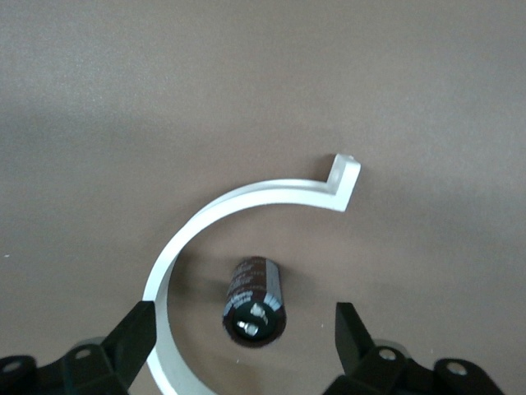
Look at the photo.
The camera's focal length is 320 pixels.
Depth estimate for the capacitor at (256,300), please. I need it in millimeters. 140 mm
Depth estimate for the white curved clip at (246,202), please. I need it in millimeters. 153 mm
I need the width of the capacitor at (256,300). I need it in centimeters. 2.5 cm
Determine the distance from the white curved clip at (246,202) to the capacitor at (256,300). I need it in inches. 1.8 in
